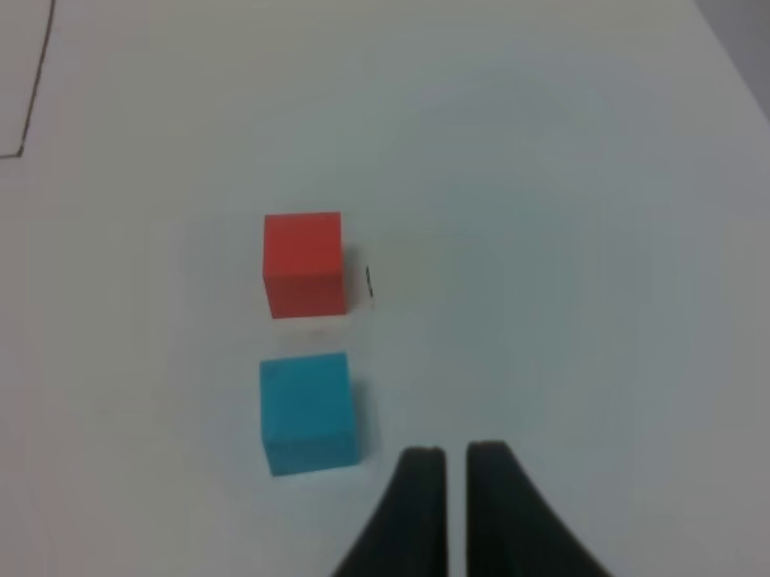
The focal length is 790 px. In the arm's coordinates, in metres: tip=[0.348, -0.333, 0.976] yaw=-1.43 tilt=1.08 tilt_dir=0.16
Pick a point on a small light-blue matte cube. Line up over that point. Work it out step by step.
Small light-blue matte cube: pixel (308, 413)
Going straight down, the gripper lands: below the picture
Offset right in the picture ≈ -0.058 m
Offset up in the picture ≈ 0.123 m
Picture right, in the arm's axes = (cos(yaw), sin(yaw)) = (cos(-1.43), sin(-1.43)) = (0.140, -0.990)
Picture up, in the arm's axes = (-sin(yaw), cos(yaw)) = (0.990, 0.140)
Move = offset right × picture right + offset up × picture up = -0.058 × (0.140, -0.990) + 0.123 × (0.990, 0.140) = (0.114, 0.075) m
New position = tip + move = (0.348, -0.333) + (0.114, 0.075) = (0.462, -0.258) m
Length of the move = √(0.114² + 0.075²) = 0.136 m
Lined up already (within 0.02 m)? 0.136 ≥ 0.02, so no
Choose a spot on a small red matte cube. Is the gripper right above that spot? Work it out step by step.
Small red matte cube: pixel (304, 264)
Going straight down, the gripper lands: below the picture
Offset right in the picture ≈ -0.066 m
Offset up in the picture ≈ 0.204 m
Picture right, in the arm's axes = (cos(yaw), sin(yaw)) = (cos(-1.43), sin(-1.43)) = (0.140, -0.990)
Picture up, in the arm's axes = (-sin(yaw), cos(yaw)) = (0.990, 0.140)
Move = offset right × picture right + offset up × picture up = -0.066 × (0.140, -0.990) + 0.204 × (0.990, 0.140) = (0.193, 0.094) m
New position = tip + move = (0.348, -0.333) + (0.193, 0.094) = (0.541, -0.239) m
Length of the move = √(0.193² + 0.094²) = 0.215 m
Lined up (within 0.02 m)? 0.215 ≥ 0.02, so no
